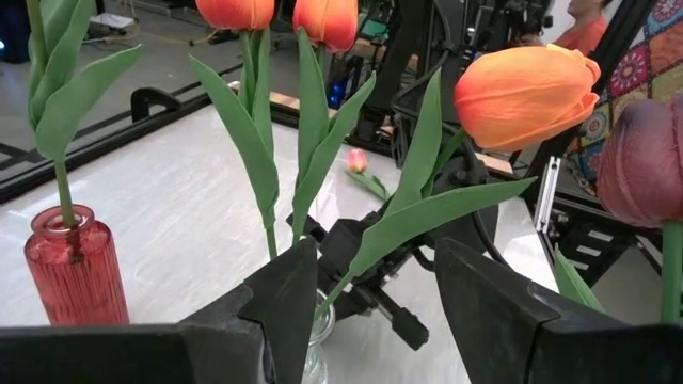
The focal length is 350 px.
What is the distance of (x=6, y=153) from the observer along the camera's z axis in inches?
69.69

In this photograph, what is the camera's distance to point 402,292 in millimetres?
436

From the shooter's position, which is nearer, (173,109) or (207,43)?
(173,109)

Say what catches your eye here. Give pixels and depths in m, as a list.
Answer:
- red vase (69, 261): 0.241 m

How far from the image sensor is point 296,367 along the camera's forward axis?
0.08 meters

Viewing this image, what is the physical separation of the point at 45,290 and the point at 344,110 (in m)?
0.25

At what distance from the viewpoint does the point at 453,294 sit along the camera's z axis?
9.2cm

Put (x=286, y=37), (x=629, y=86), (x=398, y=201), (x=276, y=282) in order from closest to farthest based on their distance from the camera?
(x=276, y=282) < (x=398, y=201) < (x=629, y=86) < (x=286, y=37)

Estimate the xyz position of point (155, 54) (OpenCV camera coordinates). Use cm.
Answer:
(-188.5, -139.5, 340.2)

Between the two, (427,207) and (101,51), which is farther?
(101,51)

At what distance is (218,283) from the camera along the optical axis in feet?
1.27

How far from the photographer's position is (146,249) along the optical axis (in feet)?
1.33

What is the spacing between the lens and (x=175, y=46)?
374.8 centimetres

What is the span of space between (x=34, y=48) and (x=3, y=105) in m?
2.82

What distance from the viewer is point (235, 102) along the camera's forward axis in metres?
0.16

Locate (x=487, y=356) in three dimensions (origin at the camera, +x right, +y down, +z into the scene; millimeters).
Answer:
(31, 36, 76)

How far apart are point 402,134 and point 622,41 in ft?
1.58

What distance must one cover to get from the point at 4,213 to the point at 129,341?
0.52 m
